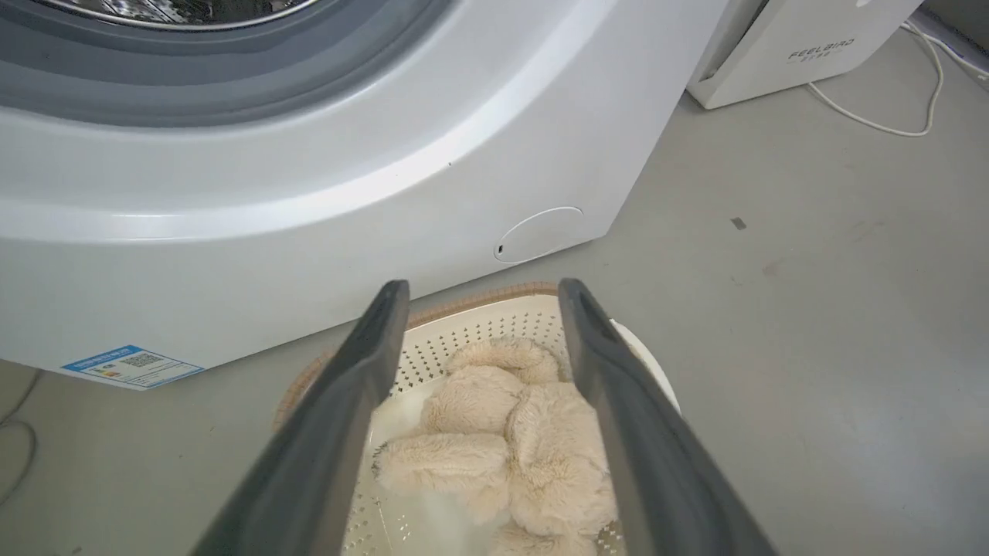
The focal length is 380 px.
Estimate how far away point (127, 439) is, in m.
0.426
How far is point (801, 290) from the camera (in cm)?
51.2
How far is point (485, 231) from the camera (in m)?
0.393
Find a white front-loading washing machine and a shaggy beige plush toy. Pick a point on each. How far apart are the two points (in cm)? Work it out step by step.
White front-loading washing machine: at (273, 153), depth ≈ 25.0 cm
Shaggy beige plush toy: at (503, 449), depth ≈ 30.3 cm
Gap across the image ≈ 27.1 cm
Depth gap = 30.3 − 25.0 = 5.3 cm
Distance = √(gap across the image² + depth gap²) = √(27.1² + 5.3²) = 27.6 cm
